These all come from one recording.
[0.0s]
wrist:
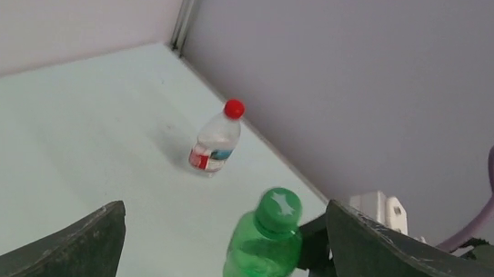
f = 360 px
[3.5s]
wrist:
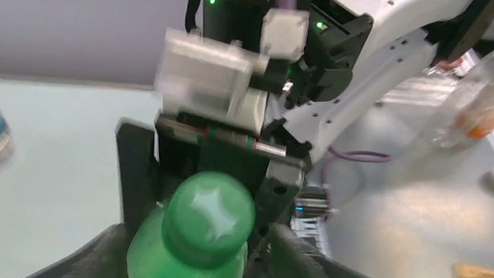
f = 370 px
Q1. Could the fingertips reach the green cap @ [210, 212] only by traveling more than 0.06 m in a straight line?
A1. no

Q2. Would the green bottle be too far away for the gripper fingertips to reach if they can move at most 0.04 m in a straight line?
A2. no

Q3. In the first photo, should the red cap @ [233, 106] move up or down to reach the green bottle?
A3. down

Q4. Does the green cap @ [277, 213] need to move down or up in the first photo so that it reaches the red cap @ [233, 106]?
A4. up

